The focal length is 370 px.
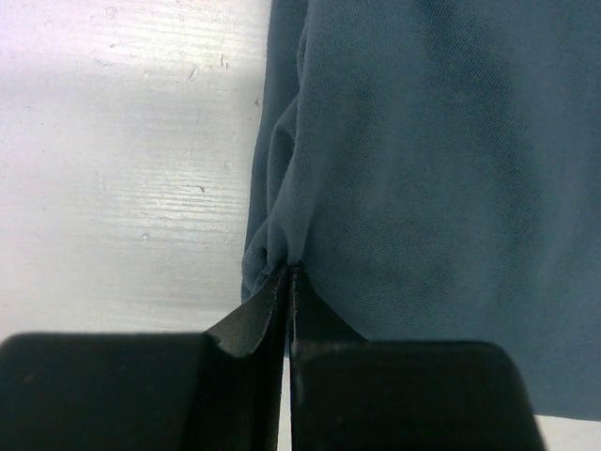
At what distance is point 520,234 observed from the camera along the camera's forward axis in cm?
13.0

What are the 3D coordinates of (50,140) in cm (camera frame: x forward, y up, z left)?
(14.1, 3.4, 10.0)

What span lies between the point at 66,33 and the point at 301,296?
12.5 cm

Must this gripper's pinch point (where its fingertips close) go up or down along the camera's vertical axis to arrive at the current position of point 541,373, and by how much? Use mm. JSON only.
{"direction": "down", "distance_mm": 37}

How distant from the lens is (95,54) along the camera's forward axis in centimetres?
13.1

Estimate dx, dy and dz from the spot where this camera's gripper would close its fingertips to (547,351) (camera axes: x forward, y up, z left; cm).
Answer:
(0.0, -2.6, -10.7)

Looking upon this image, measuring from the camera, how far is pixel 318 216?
129 mm

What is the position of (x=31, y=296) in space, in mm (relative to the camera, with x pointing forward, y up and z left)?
(162, -30, 123)

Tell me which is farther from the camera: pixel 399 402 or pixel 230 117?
pixel 230 117

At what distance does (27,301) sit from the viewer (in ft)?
0.533

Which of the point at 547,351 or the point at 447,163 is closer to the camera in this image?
the point at 447,163

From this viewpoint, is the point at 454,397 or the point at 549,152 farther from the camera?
the point at 549,152

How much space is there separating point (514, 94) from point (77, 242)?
17.5cm

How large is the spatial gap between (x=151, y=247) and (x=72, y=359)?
13.1 cm

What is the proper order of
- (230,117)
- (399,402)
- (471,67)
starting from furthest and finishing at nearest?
(230,117) → (471,67) → (399,402)

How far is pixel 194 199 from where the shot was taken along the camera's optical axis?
0.490 ft

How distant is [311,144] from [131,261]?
96 mm

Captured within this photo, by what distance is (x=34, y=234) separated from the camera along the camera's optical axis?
0.501 ft

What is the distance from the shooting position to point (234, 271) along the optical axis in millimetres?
160

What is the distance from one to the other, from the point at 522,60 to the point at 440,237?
2.41 inches

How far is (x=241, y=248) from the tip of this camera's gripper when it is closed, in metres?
0.027

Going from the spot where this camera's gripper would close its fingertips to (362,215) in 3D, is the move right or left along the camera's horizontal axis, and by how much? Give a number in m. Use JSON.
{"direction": "right", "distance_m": 0.028}

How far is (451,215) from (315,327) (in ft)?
0.232

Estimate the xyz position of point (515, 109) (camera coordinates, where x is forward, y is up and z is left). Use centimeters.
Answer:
(11.7, 3.8, -6.7)

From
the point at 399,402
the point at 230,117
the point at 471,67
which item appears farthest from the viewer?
the point at 230,117

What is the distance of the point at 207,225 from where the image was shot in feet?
0.502

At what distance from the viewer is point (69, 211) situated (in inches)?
5.90
